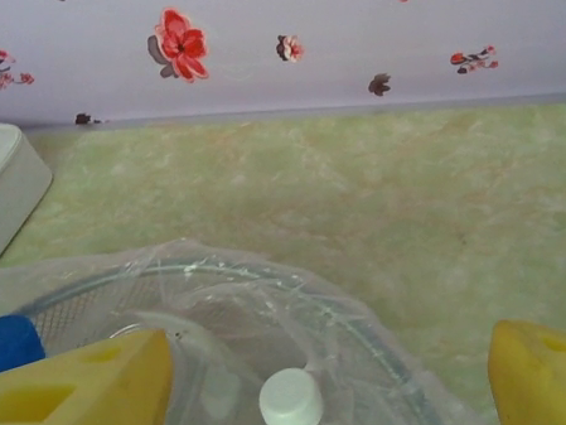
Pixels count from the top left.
forward fingertip travel left to the blue cap ... 9 centimetres
the blue cap L/R of the fingertips ... left
